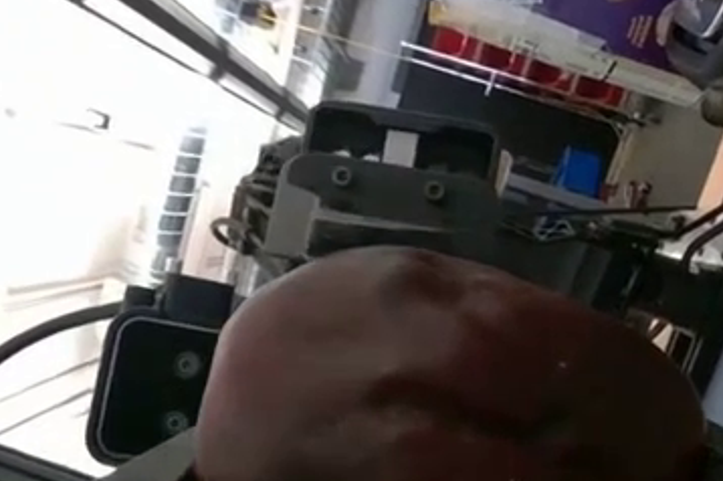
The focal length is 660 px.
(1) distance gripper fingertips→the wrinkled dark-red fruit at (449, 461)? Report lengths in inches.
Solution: 1.1
